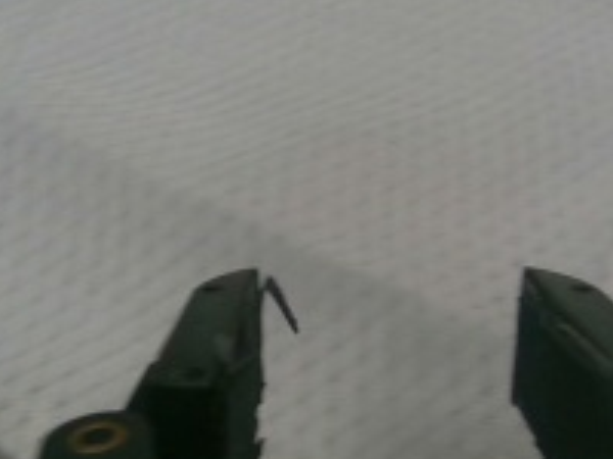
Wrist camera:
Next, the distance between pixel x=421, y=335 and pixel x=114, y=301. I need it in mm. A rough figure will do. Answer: 76 mm.
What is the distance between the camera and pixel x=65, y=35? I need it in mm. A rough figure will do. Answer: 216 mm.
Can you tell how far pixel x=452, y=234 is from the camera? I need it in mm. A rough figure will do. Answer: 172 mm.
